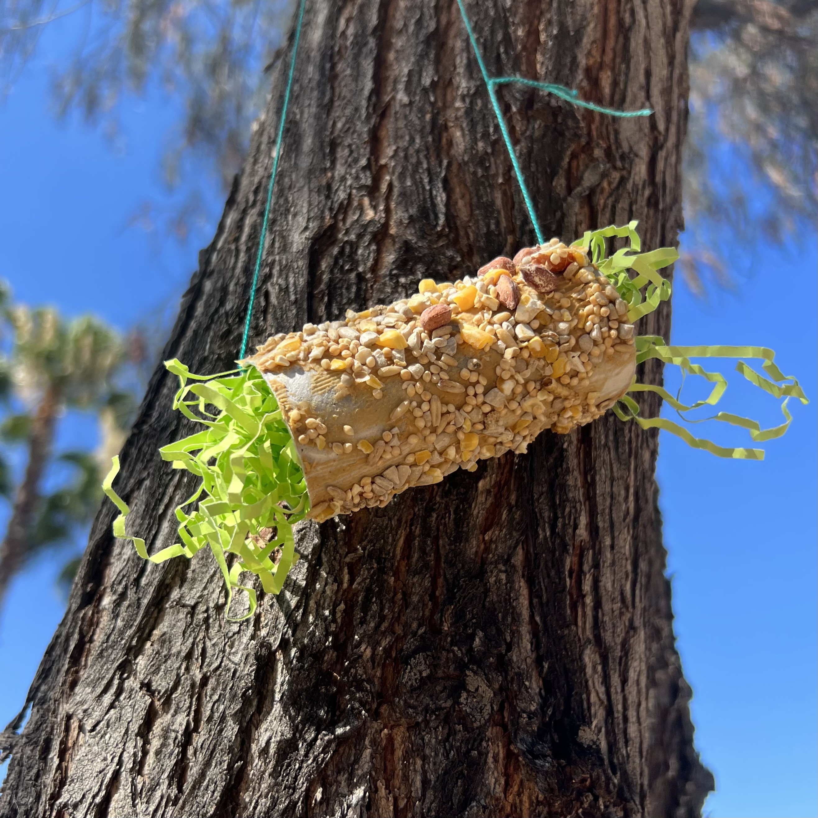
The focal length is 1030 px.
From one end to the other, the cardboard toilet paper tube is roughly 98 millimeters.
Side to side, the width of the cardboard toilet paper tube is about 52 millimeters.
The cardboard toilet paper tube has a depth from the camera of 285 millimeters.
